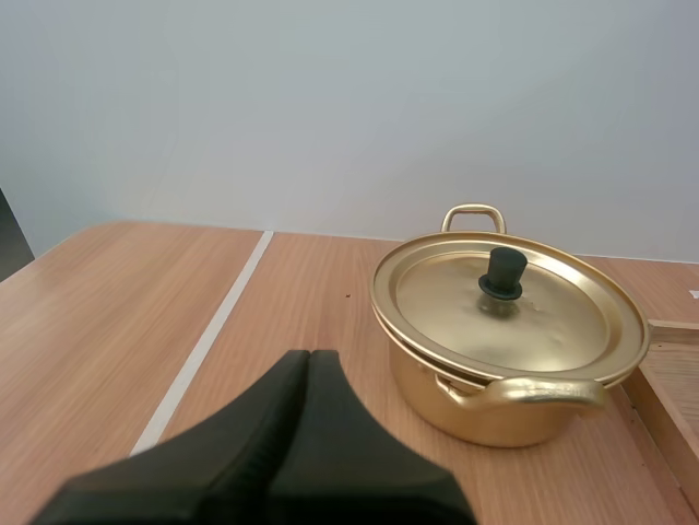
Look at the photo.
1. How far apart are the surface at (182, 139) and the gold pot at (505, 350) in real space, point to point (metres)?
Around 0.395 m, point to point.
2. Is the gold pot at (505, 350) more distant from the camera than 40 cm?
no
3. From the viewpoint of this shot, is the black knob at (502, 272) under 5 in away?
no
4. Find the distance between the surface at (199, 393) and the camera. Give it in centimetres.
Approximately 29.2 cm.
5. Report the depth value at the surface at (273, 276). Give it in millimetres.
424 mm or so.
